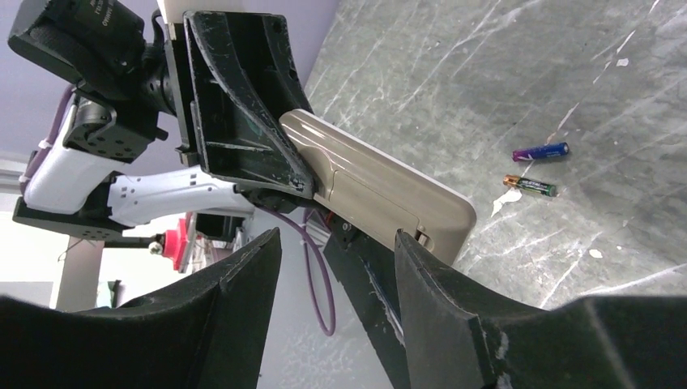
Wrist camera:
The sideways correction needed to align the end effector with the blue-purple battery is 167 mm to the right.
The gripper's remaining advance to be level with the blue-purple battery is 127 mm.
